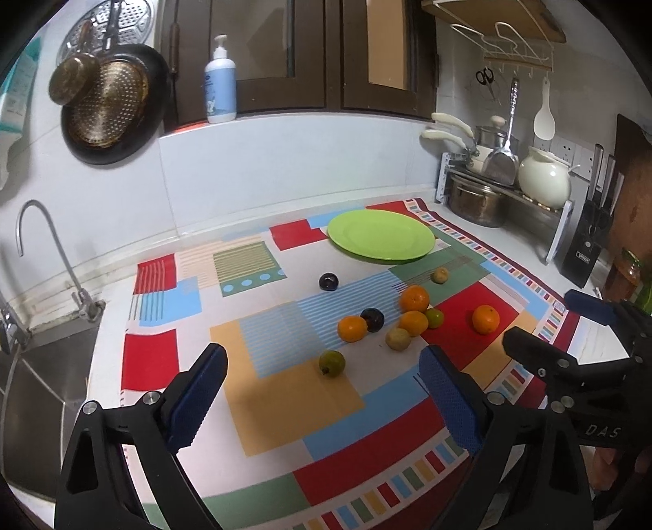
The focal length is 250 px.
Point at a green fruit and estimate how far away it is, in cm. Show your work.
Location: (331, 361)
Edges: (318, 363), (345, 363)
Apparent size = 345 − 318 = 27 px
Actual size ≈ 2.7 cm
Distance from the camera = focal length × actual size ÷ apparent size = 250 × 2.7 ÷ 27 = 25.0 cm
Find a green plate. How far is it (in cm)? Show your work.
Location: (379, 234)
Edges: (328, 225), (434, 244)
Apparent size = √((434 − 328)² + (244 − 225)²) = 108 px
Actual size ≈ 21.9 cm
Distance from the camera = focal length × actual size ÷ apparent size = 250 × 21.9 ÷ 108 = 50.7 cm
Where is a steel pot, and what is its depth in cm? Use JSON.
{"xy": [476, 203], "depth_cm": 56.1}
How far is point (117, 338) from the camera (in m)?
0.279
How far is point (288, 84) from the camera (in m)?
0.427
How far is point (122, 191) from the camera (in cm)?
33.5
